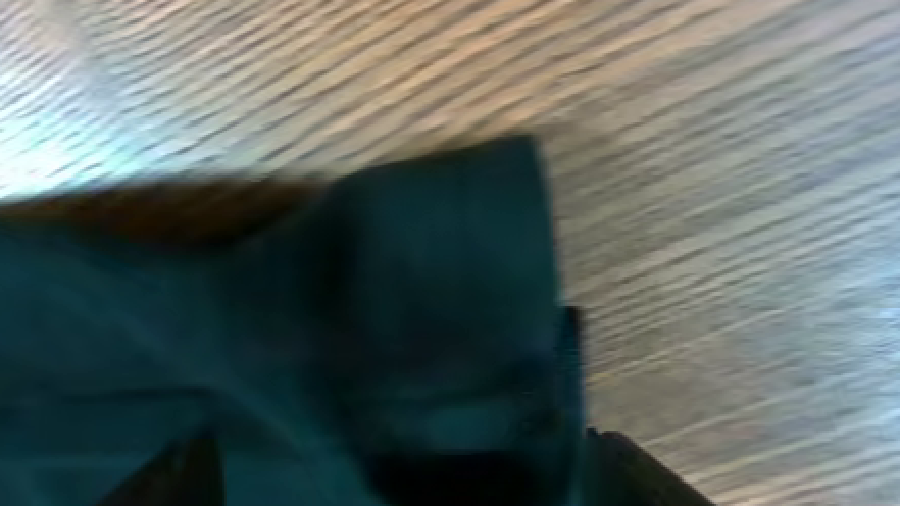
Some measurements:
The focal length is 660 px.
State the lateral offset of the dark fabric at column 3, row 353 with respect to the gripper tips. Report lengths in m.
About 0.093 metres to the left, I think.
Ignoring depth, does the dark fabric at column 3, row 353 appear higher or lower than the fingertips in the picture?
The dark fabric at column 3, row 353 is higher in the picture.
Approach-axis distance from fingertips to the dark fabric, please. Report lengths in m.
0.049 metres from the fingertips.
